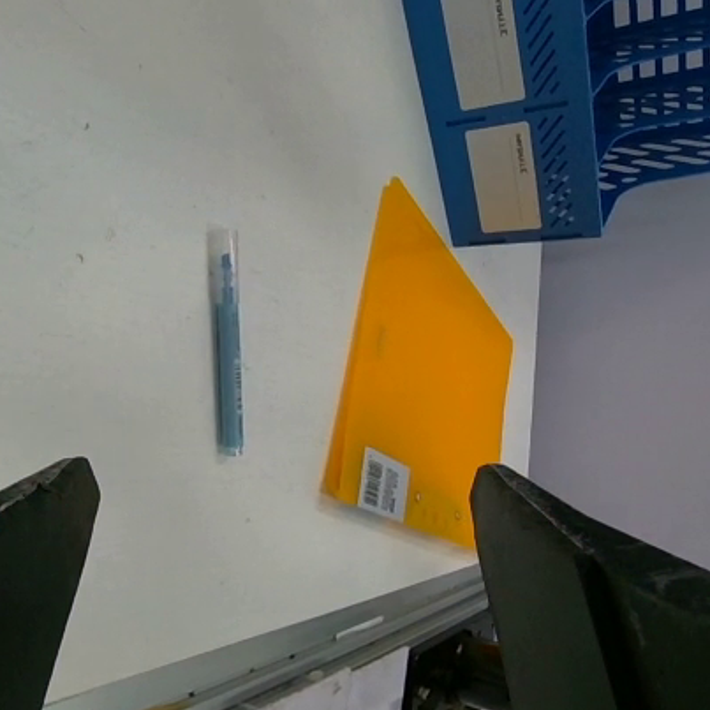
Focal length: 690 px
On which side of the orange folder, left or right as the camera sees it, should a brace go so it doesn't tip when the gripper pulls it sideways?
left
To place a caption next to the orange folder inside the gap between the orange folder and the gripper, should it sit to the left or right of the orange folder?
left
